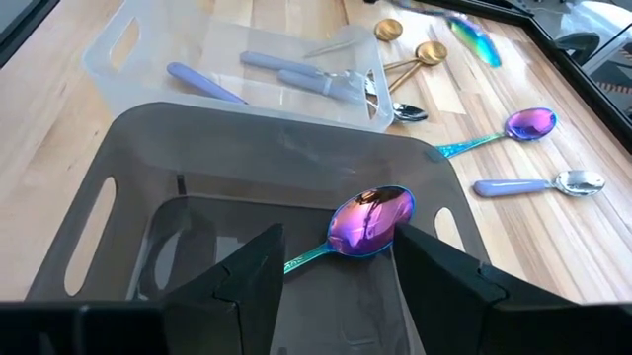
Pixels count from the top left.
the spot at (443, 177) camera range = 201mm
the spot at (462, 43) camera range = 519mm
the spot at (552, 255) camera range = 289mm
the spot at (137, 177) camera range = 187mm
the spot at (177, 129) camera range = 184mm
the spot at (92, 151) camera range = 235mm
